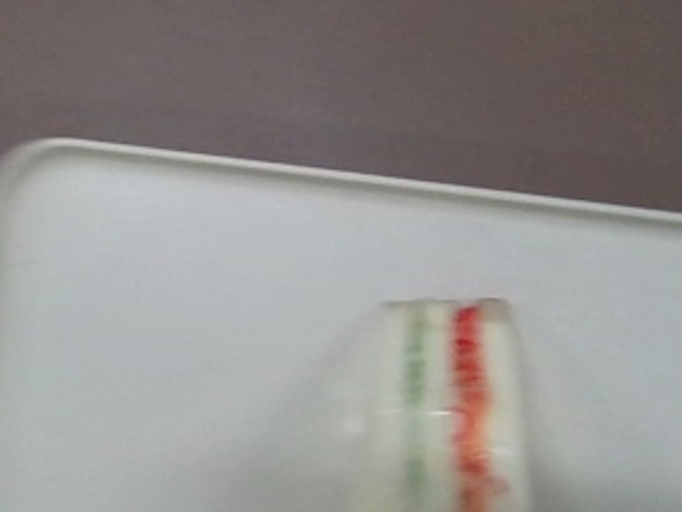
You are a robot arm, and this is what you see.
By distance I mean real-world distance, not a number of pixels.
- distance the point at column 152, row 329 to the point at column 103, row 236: 1.7 inches.
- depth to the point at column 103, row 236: 14.4 inches.
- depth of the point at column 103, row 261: 14.4 inches.
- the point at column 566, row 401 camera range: 14.1 inches.
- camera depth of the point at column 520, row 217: 14.2 inches.
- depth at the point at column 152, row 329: 14.4 inches.
